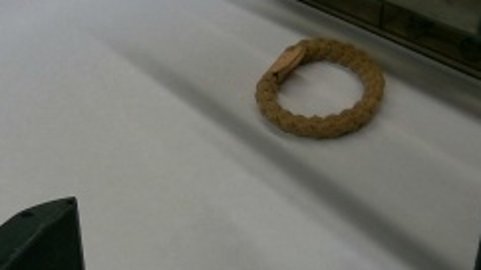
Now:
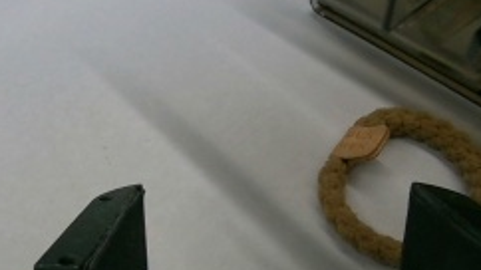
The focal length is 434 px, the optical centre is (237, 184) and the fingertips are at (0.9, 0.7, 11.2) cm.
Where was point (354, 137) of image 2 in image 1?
[282, 59]
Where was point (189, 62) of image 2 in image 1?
[168, 28]
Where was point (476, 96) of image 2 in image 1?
[377, 29]
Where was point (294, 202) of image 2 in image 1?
[240, 107]
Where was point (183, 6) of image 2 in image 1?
out of view
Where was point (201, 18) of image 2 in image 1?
out of view
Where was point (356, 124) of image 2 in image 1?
[285, 51]
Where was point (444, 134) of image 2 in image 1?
[347, 51]
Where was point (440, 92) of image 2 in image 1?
[353, 31]
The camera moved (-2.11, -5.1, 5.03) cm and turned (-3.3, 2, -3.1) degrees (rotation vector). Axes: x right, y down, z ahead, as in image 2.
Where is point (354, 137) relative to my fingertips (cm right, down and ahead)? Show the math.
Match in image 1: (282, 59)
Lens distortion: small
Without the rotation = (282, 59) rotated by (3.3, -2, 3.1) degrees = (275, 34)
Parallax in y = 34 - 137 = -103 px
Pixels from centre = 34 - 184 = -150 px
Depth = (focal length × move down - pixels from centre × move ahead) / parallax = (434 × (-5.1) - (-150) × 5.03) / (-103) = (-2213.4 - (-754.5)) / (-103) = -1458.9 / (-103) = 14.2 cm
Right of the camera = (x - centre x) × depth / focal length = (354 - 237) × 14.2 / 434 = 3.8 cm
Down from the camera = (y - centre y) × depth / focal length = (137 - 184) × 14.2 / 434 = -1.5 cm
From the fingertips = (right, down, depth) - fingertips = (3.8, -1.5, 14.2) - (0.9, 0.7, 11.2) = (2.9, -2.2, 3.0) cm
Between the fingers? no
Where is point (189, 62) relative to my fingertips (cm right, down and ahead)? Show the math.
Match in image 1: (168, 28)
Lens distortion: small
Without the rotation = (168, 28) rotated by (3.3, -2, 3.1) degrees = (160, -6)
Parallax in y = -6 - 62 = -68 px
Pixels from centre = -6 - 184 = -190 px
Depth = (focal length × move down - pixels from centre × move ahead) / parallax = (434 × (-5.1) - (-190) × 5.03) / (-68) = (-2213.4 - (-955.7)) / (-68) = -1257.7 / (-68) = 18.5 cm
Right of the camera = (x - centre x) × depth / focal length = (189 - 237) × 18.5 / 434 = -2.0 cm
Down from the camera = (y - centre y) × depth / focal length = (62 - 184) × 18.5 / 434 = -5.2 cm
From the fingertips = (right, down, depth) - fingertips = (-2.0, -5.2, 18.5) - (0.9, 0.7, 11.2) = (-2.9, -5.9, 7.3) cm
Between the fingers? no
